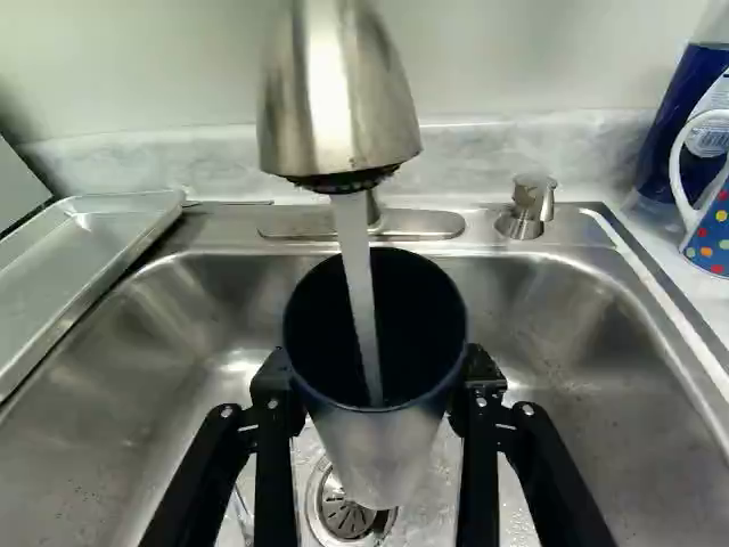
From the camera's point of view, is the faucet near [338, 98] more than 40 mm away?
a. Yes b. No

a

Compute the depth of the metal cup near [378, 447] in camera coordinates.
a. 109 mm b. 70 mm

a

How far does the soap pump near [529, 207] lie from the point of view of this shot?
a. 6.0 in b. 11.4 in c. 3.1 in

b

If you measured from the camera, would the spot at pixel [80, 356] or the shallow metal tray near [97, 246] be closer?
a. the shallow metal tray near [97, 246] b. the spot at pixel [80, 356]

b

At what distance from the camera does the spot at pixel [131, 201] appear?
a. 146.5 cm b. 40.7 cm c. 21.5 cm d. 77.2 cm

b

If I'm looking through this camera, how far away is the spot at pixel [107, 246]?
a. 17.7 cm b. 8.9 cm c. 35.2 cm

c

